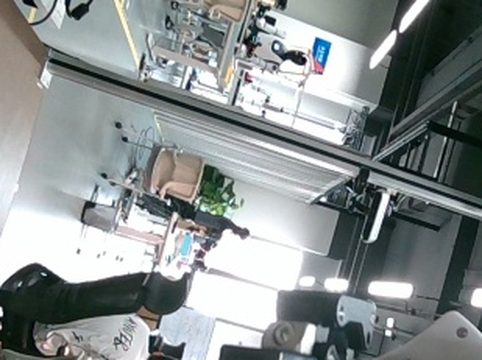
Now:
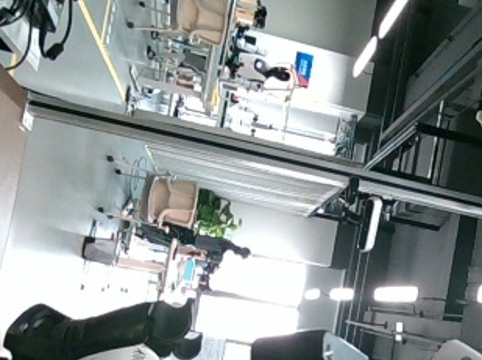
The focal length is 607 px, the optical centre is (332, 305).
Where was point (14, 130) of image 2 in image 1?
[32, 86]
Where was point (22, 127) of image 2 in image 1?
[40, 83]
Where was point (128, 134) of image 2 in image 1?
[142, 101]
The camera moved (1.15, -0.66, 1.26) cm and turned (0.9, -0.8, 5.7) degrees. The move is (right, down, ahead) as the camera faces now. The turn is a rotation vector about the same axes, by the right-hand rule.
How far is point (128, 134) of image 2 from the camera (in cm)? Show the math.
Match in image 1: (142, 101)
Lens distortion: small
Corrected for the turn = (142, 101) rotated by (-0.9, 0.8, -5.7) degrees = (134, 132)
Parallax in x = 134 − 128 = 6 px, too small to triangulate
Depth ≈ 117.5 cm
